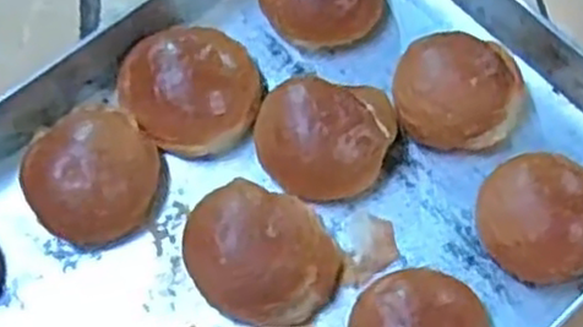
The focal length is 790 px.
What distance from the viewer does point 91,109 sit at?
2.189ft

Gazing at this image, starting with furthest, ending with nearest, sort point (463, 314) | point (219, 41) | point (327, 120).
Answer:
point (219, 41) → point (327, 120) → point (463, 314)

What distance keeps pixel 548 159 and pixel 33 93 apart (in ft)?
1.330

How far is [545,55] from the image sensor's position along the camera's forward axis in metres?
0.623

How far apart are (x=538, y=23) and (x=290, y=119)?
0.211m

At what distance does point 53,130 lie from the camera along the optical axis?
0.652 meters

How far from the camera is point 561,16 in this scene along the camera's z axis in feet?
2.183

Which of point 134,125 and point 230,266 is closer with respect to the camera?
point 230,266

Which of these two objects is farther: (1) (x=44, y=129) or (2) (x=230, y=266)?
(1) (x=44, y=129)

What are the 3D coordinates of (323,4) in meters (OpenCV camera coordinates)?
(0.027, -0.130, 0.647)

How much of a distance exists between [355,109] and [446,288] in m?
0.153

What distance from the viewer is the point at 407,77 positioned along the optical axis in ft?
2.037

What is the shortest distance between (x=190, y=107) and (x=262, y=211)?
0.382 ft

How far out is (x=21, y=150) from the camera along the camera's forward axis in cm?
66.9

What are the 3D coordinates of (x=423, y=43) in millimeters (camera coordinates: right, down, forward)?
(106, -97, 626)

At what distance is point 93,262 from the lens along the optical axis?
2.076ft

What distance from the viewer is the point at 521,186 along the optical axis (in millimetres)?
559

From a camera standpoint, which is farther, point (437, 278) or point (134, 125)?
point (134, 125)

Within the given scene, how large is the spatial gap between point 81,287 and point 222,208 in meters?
0.134

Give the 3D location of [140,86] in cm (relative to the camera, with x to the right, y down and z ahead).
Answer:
(-11.7, -6.1, 63.9)

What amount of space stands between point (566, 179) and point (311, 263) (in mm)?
197

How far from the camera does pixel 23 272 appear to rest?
2.072 ft

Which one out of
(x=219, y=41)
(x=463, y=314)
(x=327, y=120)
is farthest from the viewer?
(x=219, y=41)
